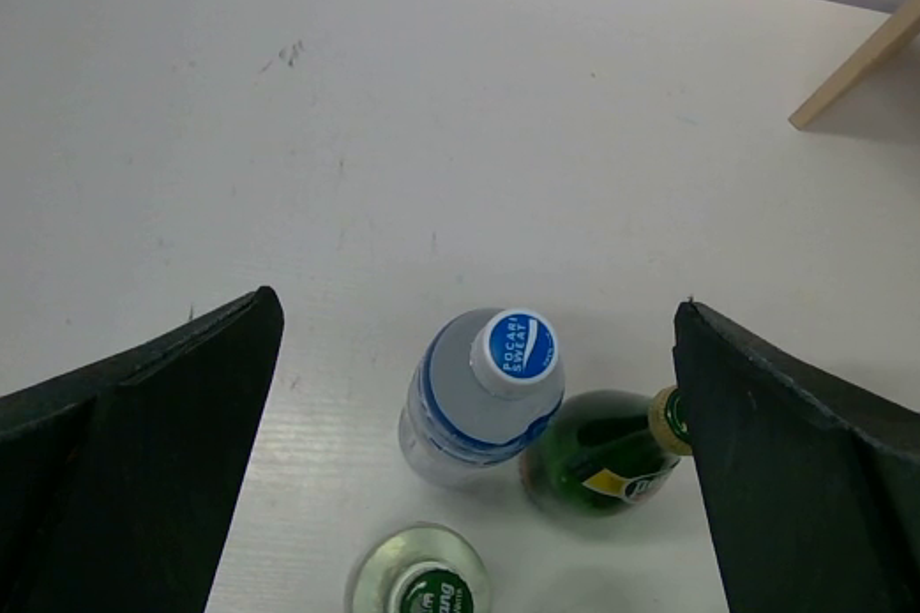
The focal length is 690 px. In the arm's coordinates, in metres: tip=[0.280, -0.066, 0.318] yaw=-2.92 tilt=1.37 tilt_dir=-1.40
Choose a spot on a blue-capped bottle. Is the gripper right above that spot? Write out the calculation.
Blue-capped bottle: pixel (488, 385)
Spot straight below the gripper: (376, 490)
Offset right in the picture ≈ 0.026 m
Offset up in the picture ≈ 0.015 m
Picture right, in the arm's axes = (cos(yaw), sin(yaw)) = (cos(-2.92), sin(-2.92)) = (-0.976, -0.220)
Picture up, in the arm's axes = (-sin(yaw), cos(yaw)) = (0.220, -0.976)
Move = offset right × picture right + offset up × picture up = 0.026 × (-0.976, -0.220) + 0.015 × (0.220, -0.976) = (-0.022, -0.020) m
Goal = tip + move = (0.280, -0.066) + (-0.022, -0.020) = (0.258, -0.086) m
Length of the move = √((-0.022)² + (-0.020)²) = 0.030 m
Lined up (within 0.02 m)? 0.030 ≥ 0.02, so no
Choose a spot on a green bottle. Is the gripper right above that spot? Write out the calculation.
Green bottle: pixel (613, 446)
Spot straight below the gripper: (376, 490)
Offset right in the picture ≈ 0.100 m
Offset up in the picture ≈ 0.008 m
Picture right, in the arm's axes = (cos(yaw), sin(yaw)) = (cos(-2.92), sin(-2.92)) = (-0.976, -0.220)
Picture up, in the arm's axes = (-sin(yaw), cos(yaw)) = (0.220, -0.976)
Move = offset right × picture right + offset up × picture up = 0.100 × (-0.976, -0.220) + 0.008 × (0.220, -0.976) = (-0.096, -0.030) m
Goal = tip + move = (0.280, -0.066) + (-0.096, -0.030) = (0.184, -0.096) m
Length of the move = √((-0.096)² + (-0.030)²) = 0.101 m
Lined up (within 0.02 m)? 0.101 ≥ 0.02, so no
